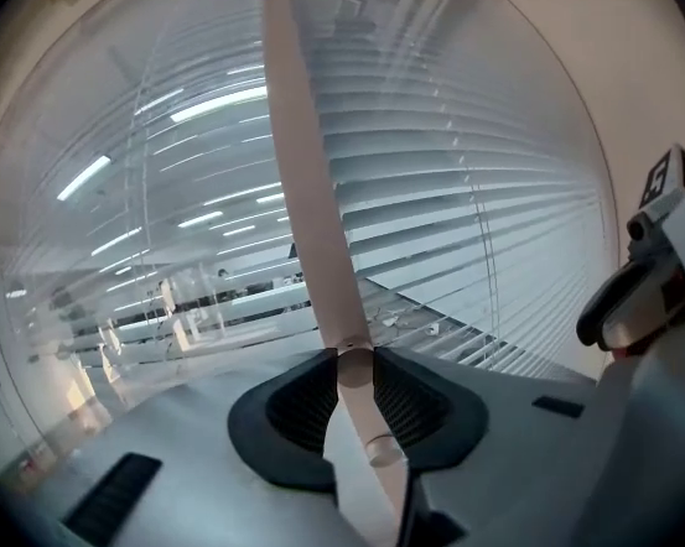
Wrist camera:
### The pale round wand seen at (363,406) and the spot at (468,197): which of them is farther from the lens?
The spot at (468,197)

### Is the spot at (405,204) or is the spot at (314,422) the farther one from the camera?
The spot at (405,204)

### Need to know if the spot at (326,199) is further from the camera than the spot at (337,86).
No

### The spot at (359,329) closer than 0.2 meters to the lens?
Yes

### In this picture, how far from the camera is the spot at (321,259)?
0.089 meters

